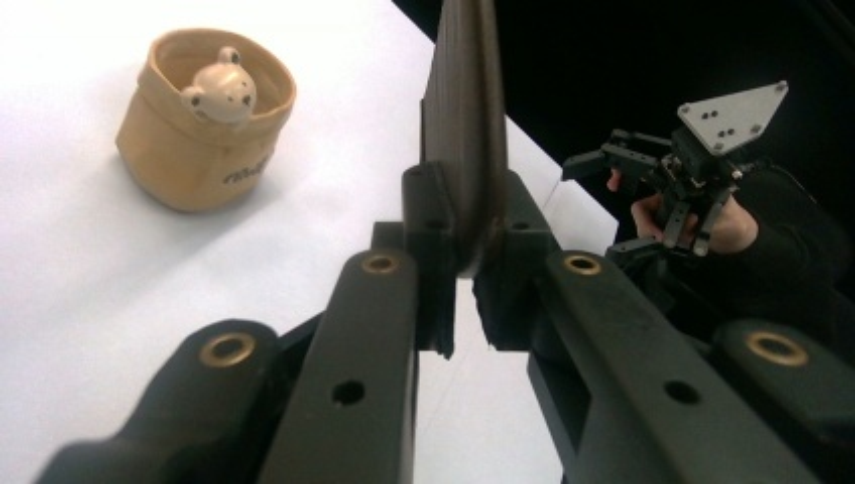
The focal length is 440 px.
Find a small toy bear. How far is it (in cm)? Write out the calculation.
Pixel: (218, 97)
Edge pixels: (201, 118), (245, 73)
Size in the image = √((245 - 201)² + (118 - 73)²) = 63 px
True size ≈ 2.9 cm
Depth = focal length × true size / size in the image = 440 × 2.9 / 63 = 20.3 cm
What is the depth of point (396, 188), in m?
0.39
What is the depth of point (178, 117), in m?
0.21
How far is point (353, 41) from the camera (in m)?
0.48
